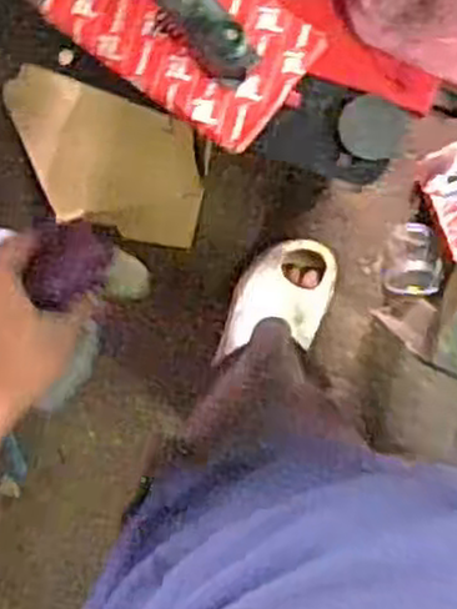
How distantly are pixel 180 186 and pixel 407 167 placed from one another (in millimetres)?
326

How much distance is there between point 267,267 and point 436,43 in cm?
74.0

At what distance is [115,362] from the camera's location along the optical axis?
134.2 cm

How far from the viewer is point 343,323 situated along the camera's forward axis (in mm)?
1323

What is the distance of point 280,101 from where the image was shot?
0.557 m

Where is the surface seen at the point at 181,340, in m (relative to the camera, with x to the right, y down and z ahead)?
(-0.070, 0.049, 1.372)

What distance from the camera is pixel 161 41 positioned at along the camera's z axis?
55.3 cm

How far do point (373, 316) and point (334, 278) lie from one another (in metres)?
0.080

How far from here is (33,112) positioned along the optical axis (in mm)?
1269

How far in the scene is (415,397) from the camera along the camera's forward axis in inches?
53.24

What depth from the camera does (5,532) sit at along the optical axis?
4.368 ft

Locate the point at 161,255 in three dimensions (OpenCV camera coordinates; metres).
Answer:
(-0.098, -0.073, 1.345)

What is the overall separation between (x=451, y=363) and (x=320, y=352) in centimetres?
30.8

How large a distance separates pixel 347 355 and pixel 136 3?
2.753 ft

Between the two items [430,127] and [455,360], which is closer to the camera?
[455,360]

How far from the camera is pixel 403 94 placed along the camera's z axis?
0.599 meters

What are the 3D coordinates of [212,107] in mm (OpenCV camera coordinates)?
(-9, -121, 553)

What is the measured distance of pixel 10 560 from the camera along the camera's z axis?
1.325 m

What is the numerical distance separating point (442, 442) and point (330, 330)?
0.221 metres
